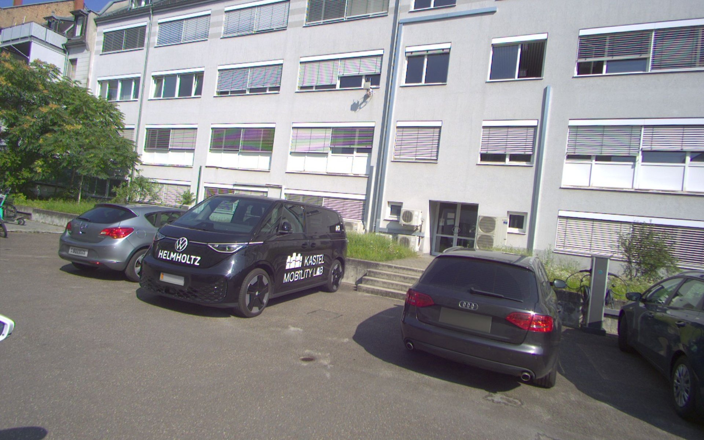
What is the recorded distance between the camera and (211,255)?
513cm

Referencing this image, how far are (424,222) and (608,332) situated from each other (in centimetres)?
795

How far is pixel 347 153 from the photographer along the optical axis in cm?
1715

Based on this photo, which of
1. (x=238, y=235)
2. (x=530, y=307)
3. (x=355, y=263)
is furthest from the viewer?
(x=355, y=263)

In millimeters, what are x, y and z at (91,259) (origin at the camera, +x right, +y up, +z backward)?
(-4707, -510, -6496)

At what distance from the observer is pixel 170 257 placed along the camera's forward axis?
208 inches

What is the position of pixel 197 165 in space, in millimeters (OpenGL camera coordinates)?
(-8530, 3364, -19726)

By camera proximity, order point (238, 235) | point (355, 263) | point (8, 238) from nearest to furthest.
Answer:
point (238, 235)
point (355, 263)
point (8, 238)

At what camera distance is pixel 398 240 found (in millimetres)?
14444

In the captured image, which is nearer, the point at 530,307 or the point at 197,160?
the point at 530,307

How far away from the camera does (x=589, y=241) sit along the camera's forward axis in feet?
40.2

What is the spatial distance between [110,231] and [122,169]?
18.8 meters

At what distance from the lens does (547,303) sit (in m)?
3.76

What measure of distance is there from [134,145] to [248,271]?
20946 millimetres

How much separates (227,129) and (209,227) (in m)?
15.0

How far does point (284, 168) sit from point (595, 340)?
1409 centimetres

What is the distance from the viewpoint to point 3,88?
1626cm

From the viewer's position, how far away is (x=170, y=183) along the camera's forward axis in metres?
20.5

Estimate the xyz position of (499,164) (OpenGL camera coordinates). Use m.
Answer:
(5.47, 2.38, -13.57)

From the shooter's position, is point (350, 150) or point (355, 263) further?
point (350, 150)

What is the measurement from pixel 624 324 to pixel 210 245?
670 centimetres

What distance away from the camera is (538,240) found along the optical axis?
12827 millimetres

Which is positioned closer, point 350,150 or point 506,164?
point 506,164
